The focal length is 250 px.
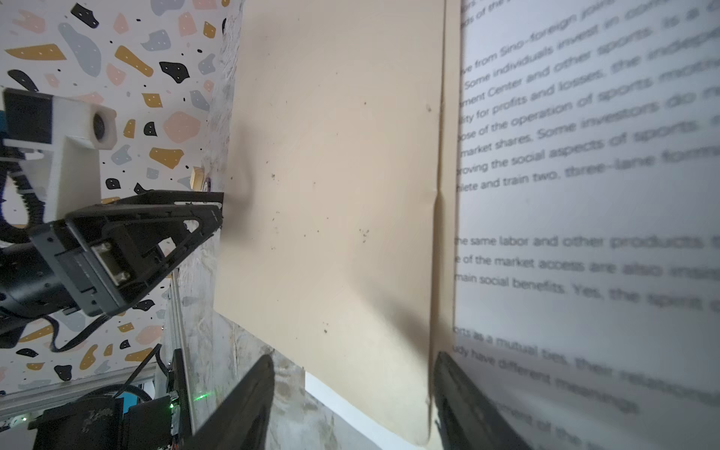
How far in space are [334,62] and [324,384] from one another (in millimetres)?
177

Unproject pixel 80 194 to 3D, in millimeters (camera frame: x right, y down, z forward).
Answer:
(-199, -19, 183)

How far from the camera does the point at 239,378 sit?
0.242m

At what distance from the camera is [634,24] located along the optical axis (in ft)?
0.220

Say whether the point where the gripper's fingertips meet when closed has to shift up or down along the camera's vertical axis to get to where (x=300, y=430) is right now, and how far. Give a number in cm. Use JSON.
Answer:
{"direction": "down", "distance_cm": 7.4}

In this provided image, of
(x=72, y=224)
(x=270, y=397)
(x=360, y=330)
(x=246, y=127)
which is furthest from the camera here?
(x=246, y=127)

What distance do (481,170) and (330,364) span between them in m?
0.118

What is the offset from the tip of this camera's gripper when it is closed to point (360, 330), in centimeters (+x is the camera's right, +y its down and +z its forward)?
(0.4, -0.1, 2.9)

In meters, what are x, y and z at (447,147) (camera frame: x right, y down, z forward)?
(0.038, -0.029, 0.103)

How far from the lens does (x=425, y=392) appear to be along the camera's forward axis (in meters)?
0.099

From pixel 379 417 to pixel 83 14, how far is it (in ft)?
2.054

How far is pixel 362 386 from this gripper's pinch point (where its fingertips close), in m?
0.037

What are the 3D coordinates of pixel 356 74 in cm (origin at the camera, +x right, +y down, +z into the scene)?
(0.0, -7.7, 13.9)

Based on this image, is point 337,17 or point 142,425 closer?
point 337,17

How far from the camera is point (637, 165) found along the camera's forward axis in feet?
0.211

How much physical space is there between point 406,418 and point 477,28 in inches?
5.89

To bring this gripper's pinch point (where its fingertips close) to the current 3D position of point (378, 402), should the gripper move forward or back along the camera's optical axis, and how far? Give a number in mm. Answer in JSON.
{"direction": "forward", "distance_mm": 21}

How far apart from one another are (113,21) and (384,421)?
0.622 meters

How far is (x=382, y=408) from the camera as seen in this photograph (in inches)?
4.46

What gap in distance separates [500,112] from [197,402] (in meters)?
0.457

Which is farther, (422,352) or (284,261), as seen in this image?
(284,261)

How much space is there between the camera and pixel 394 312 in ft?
0.364

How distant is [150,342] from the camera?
2.139 feet

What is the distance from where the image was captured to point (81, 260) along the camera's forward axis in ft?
0.510

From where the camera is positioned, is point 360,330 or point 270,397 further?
point 360,330

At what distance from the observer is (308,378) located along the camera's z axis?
0.518 feet

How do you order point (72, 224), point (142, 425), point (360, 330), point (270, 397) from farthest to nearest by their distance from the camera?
point (142, 425) → point (72, 224) → point (360, 330) → point (270, 397)
